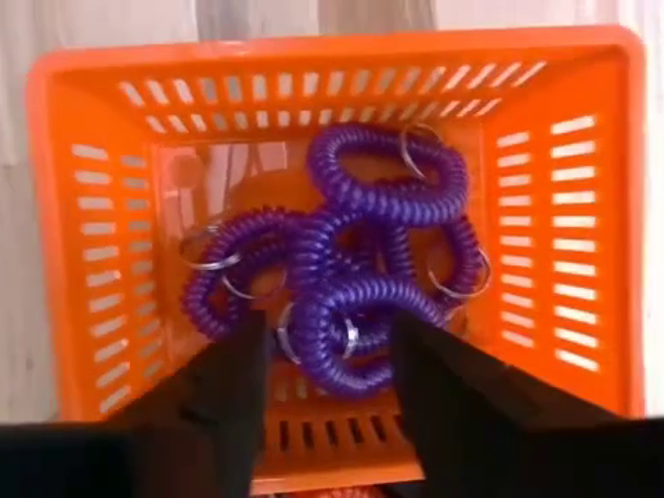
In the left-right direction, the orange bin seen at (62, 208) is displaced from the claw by 6.6 centimeters to the left.
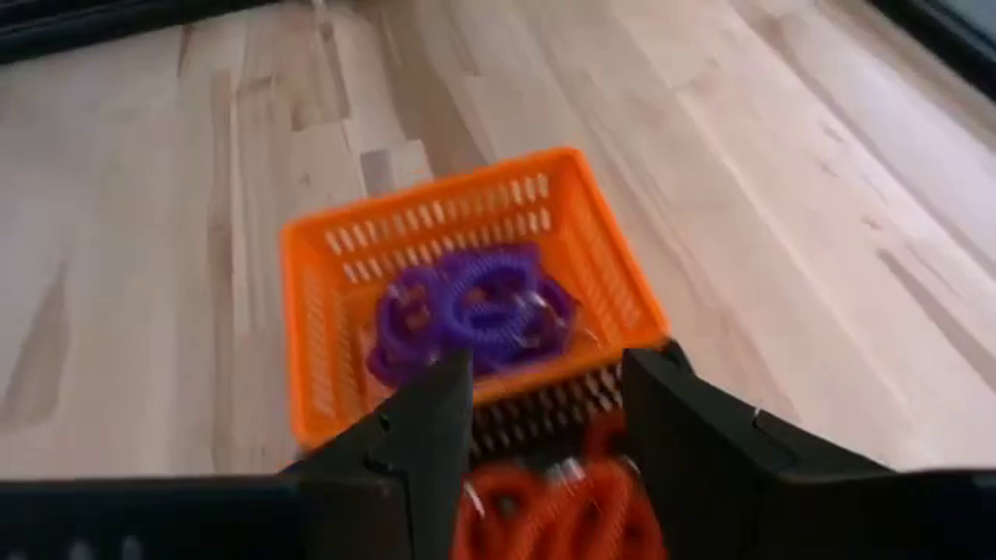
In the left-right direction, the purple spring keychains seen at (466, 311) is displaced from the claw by 2.8 centimeters to the left.
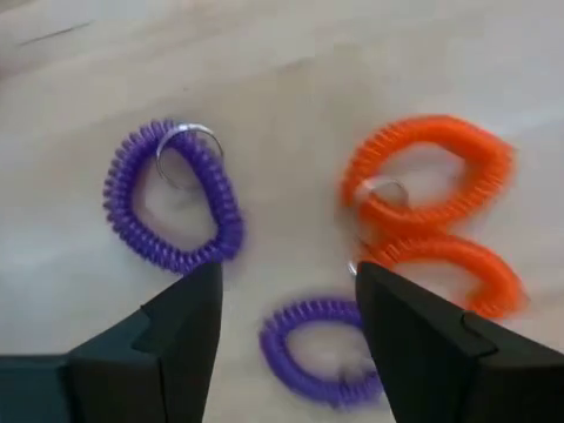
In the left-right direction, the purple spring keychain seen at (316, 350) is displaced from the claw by 1.3 centimeters to the right.
